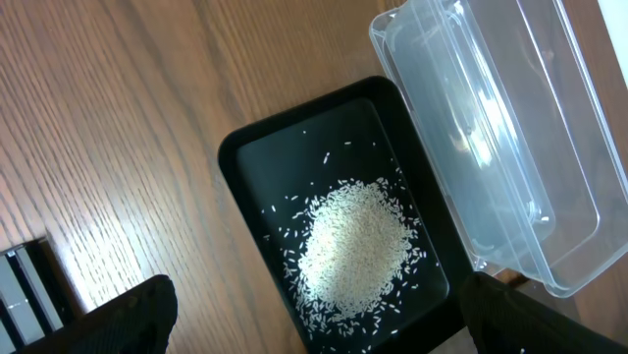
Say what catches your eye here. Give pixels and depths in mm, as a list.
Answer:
- black tray [254, 168]: 306 mm
- rice [354, 250]: 331 mm

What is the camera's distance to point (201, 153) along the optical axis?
0.965ft

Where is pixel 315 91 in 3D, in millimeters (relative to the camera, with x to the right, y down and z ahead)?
(-1, -87, 325)

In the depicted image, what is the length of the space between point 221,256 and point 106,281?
0.10 metres

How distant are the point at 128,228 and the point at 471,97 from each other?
12.50 inches

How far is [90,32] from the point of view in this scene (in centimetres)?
27.2

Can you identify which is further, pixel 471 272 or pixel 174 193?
pixel 471 272

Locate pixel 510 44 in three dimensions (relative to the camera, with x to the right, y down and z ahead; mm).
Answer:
(208, -142, 338)

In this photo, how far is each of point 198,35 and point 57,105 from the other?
133mm

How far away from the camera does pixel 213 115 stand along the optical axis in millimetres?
297

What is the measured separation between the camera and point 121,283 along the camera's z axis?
274mm

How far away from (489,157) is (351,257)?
16.1 centimetres

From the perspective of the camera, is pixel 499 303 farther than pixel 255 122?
No

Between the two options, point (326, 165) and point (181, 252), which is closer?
point (181, 252)

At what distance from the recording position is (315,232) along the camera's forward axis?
32.0cm

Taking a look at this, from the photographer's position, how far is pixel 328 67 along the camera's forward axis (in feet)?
1.08

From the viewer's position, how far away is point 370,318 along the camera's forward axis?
334 mm

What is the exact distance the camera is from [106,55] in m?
0.28
